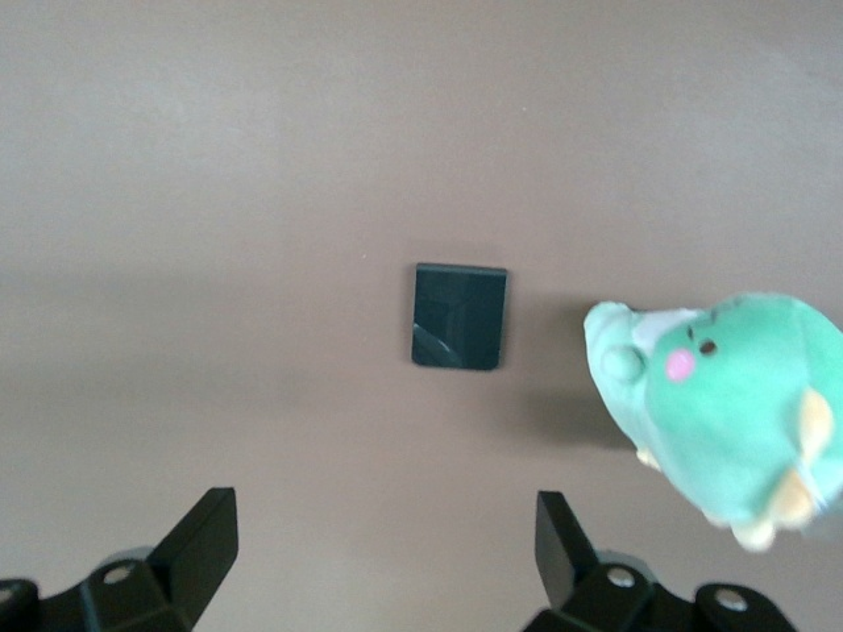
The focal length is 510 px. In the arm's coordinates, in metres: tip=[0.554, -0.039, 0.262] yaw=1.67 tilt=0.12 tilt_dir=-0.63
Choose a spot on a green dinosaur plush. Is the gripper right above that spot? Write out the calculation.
Green dinosaur plush: at (725, 394)
Spot straight below the gripper: (433, 326)
Gap right in the picture ≈ 0.151 m
Gap up in the picture ≈ 0.002 m
Picture right, in the arm's axes = (cos(yaw), sin(yaw)) = (cos(1.67), sin(1.67)) = (-0.099, 0.995)
Picture up, in the arm's axes = (-sin(yaw), cos(yaw)) = (-0.995, -0.099)
Move = gap right · picture right + gap up · picture up = 0.151 · (-0.099, 0.995) + 0.002 · (-0.995, -0.099) = (-0.017, 0.150) m
Goal = tip + move = (0.554, -0.039) + (-0.017, 0.150) = (0.537, 0.111) m
Distance to move = √((-0.017)² + 0.150²) = 0.151 m
Lined up (within 0.02 m)? 0.151 ≥ 0.02, so no
